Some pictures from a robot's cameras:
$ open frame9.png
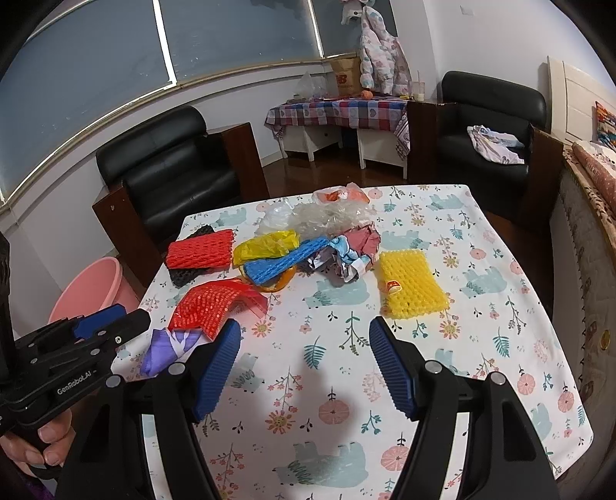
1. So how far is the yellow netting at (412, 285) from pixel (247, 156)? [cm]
118.3 centimetres
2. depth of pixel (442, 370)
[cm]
6.9 centimetres
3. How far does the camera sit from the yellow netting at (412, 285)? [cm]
21.2 centimetres
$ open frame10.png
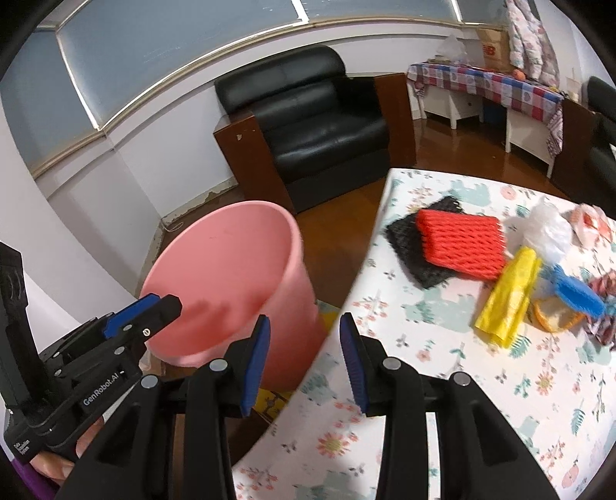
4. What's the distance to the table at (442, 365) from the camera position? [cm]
14.2 centimetres
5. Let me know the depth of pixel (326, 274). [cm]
87.2 centimetres
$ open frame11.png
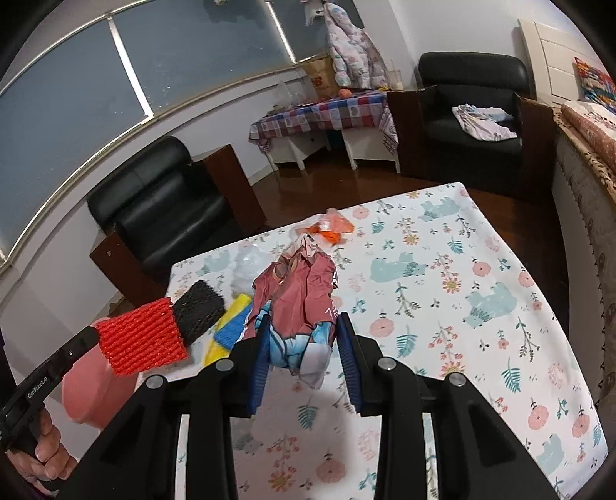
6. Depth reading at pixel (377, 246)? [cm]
28.3 centimetres
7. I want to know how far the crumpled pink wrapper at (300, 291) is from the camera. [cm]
11.8 centimetres
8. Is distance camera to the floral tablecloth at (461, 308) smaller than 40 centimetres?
yes
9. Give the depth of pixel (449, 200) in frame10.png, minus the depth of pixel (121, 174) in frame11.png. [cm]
-90.3 centimetres
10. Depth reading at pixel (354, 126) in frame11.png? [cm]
129.5 centimetres
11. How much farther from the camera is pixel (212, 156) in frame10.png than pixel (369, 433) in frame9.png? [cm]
134.9 centimetres
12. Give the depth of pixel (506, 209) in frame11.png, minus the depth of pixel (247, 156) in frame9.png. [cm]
-33.6 centimetres
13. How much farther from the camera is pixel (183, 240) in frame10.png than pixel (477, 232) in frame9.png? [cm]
5.8 centimetres
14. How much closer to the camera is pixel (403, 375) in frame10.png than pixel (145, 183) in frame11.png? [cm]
114.7 centimetres
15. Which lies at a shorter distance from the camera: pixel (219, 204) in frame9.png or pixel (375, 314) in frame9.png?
pixel (375, 314) in frame9.png
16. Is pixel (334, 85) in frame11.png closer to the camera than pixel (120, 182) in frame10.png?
no
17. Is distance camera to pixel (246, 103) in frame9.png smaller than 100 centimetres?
no
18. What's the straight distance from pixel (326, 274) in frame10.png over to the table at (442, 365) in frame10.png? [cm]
73.1 centimetres
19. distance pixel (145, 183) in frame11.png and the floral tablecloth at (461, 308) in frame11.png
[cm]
166.3 centimetres
